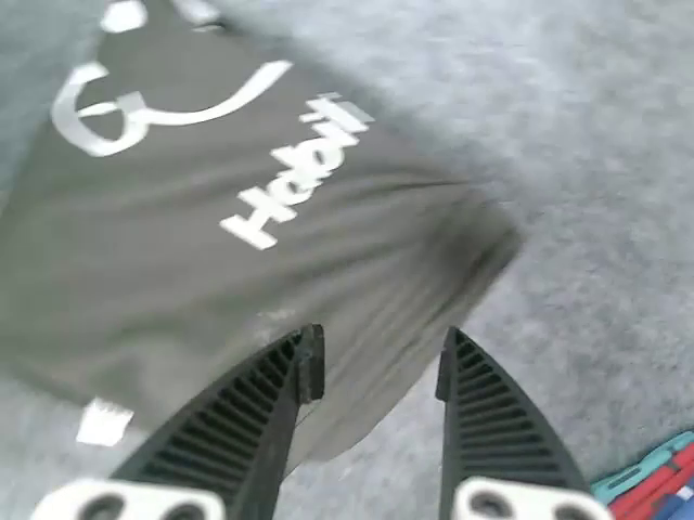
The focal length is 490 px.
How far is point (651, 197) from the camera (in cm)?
21.7
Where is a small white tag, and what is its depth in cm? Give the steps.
Location: (104, 423)
Opposite edges: (83, 418), (123, 432)
Size in the image = √((123 − 83)² + (432 − 418)²) = 42 px
Physical size ≈ 1.9 cm
Distance from the camera = focal length × physical size / size in the image = 490 × 1.9 / 42 = 22.2 cm
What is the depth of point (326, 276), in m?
0.215
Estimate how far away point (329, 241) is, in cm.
21.2
